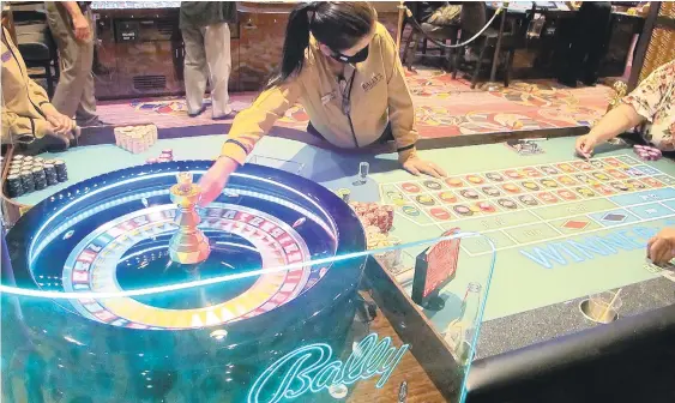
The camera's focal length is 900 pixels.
1. Figure out whether pixel (642, 343) or the tan jacket near (327, 109) is nearer the camera. Answer in a sentence.
Pixel (642, 343) is closest.
2. Figure out whether pixel (573, 206) or pixel (336, 314) is nearer the camera. Answer in a sentence.
Pixel (336, 314) is closest.
3. Depth reading at pixel (377, 101)? Tell me briefly.
About 10.8ft.
4. Quick sanity check: the black face mask more than 20ft out from the camera? Yes or no?
No
5. distance from pixel (573, 206) to the black face mask near (354, 58)? Answer in a sentence.
My estimate is 3.0ft.
6. I'd like to know the distance between pixel (377, 101) and the tan jacket near (327, 109). Tell me briefly.
Roughly 0.6ft.
